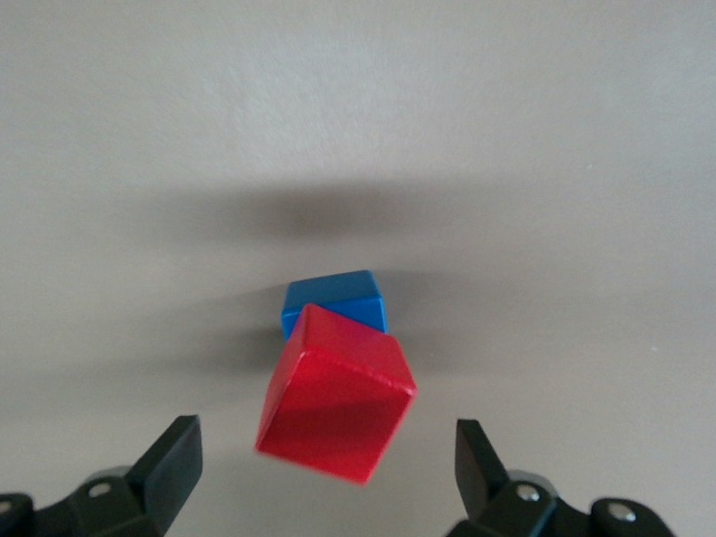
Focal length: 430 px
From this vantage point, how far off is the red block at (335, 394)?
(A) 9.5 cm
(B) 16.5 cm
(B) 16.5 cm
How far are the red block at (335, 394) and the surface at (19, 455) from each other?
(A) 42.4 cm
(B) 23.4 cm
(B) 23.4 cm
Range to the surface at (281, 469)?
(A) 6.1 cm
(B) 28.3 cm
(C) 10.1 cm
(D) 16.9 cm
(B) 28.3 cm
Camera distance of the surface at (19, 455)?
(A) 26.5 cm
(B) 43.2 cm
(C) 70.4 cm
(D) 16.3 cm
(A) 26.5 cm
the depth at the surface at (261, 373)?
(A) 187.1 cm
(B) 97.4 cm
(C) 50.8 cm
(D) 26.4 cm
(D) 26.4 cm
